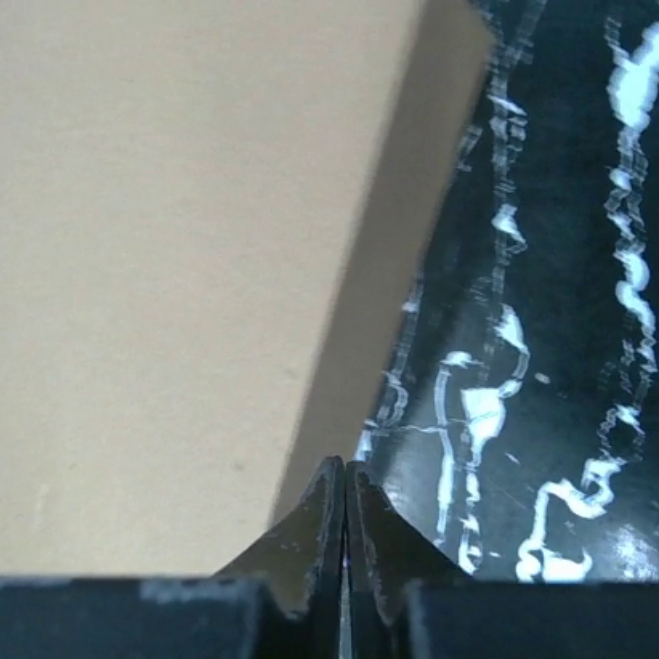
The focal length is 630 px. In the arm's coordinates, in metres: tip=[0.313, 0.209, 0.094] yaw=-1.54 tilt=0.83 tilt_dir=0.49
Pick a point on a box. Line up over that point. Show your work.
Box: pixel (164, 207)
Going straight down, the gripper lands at: (447, 414)
Offset right in the picture ~ -0.066 m
Offset up in the picture ~ 0.068 m
Picture right, in the arm's axes = (cos(yaw), sin(yaw)) = (cos(-1.54), sin(-1.54)) = (0.031, -1.000)
Picture up, in the arm's axes = (-sin(yaw), cos(yaw)) = (1.000, 0.031)
Move = offset right * picture right + offset up * picture up = -0.066 * (0.031, -1.000) + 0.068 * (1.000, 0.031) = (0.066, 0.068) m
Target = tip + move = (0.313, 0.209) + (0.066, 0.068) = (0.379, 0.277) m
Length of the move = sqrt(0.066**2 + 0.068**2) = 0.095 m
Already lined up (within 0.02 m)? 0.095 >= 0.02, so no
